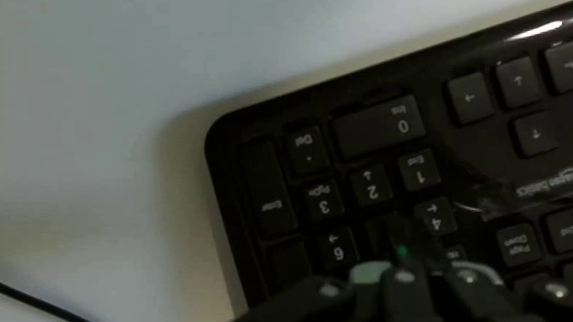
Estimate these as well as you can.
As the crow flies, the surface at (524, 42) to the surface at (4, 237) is 8.8 inches.
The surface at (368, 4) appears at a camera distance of 8.7 inches.
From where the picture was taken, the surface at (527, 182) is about 7.9 inches away.
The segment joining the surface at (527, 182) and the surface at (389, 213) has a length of 2.1 inches.
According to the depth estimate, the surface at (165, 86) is 8.9 inches from the camera.
